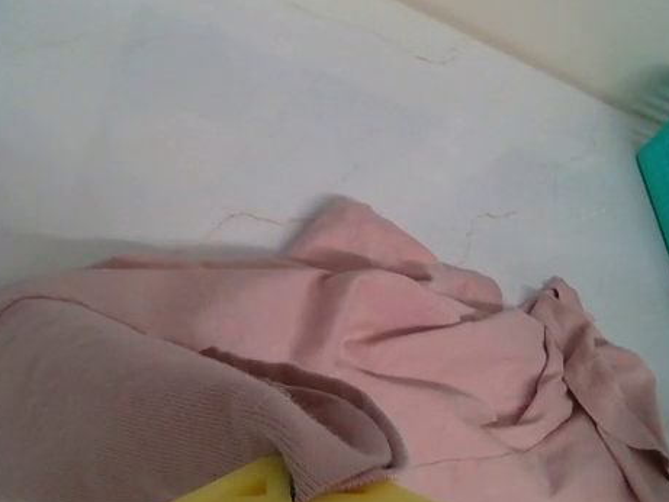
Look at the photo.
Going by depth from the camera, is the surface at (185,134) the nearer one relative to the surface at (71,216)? No
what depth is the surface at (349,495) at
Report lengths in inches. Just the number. 3.0
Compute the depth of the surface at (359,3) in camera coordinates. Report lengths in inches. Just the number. 21.5
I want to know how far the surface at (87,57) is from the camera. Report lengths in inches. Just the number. 14.2
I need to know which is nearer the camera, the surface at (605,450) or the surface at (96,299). surface at (96,299)
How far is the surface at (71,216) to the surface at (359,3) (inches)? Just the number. 14.1
